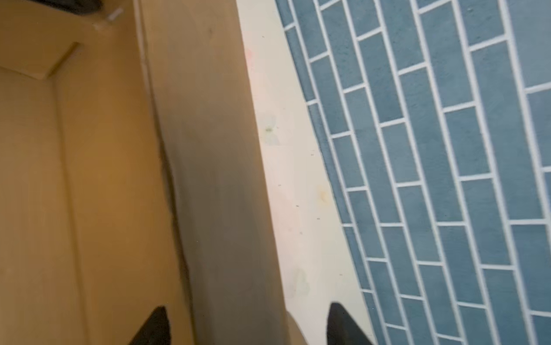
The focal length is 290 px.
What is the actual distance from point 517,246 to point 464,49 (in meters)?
0.253

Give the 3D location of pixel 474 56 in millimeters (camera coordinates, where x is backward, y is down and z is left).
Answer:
(-384, -135, -242)

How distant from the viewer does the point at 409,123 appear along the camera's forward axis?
0.449 metres

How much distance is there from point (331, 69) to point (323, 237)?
0.248 meters

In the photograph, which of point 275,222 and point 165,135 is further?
point 275,222

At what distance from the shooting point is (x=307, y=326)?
40.7cm

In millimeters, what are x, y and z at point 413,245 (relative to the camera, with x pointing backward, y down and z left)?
(-509, 107, -217)

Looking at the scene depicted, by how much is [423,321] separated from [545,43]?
422 millimetres

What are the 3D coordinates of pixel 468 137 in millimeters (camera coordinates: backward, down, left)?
(-418, -45, -252)

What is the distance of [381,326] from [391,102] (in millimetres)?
392

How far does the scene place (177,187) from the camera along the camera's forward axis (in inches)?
3.00

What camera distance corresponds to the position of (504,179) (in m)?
0.415

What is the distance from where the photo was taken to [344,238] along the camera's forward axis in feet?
1.737

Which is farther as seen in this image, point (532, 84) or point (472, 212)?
point (472, 212)

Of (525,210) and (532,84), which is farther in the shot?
(525,210)

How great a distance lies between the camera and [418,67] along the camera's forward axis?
16.46 inches

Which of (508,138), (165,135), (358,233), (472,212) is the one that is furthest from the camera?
(358,233)

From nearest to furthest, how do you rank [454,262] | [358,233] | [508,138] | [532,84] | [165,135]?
1. [165,135]
2. [532,84]
3. [508,138]
4. [454,262]
5. [358,233]

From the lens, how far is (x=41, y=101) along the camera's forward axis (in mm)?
177

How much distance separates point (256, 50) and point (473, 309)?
1.589 feet

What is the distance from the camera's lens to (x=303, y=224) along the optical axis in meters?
0.431

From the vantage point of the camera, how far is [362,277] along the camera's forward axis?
58.5 centimetres

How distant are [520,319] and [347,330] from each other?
519mm
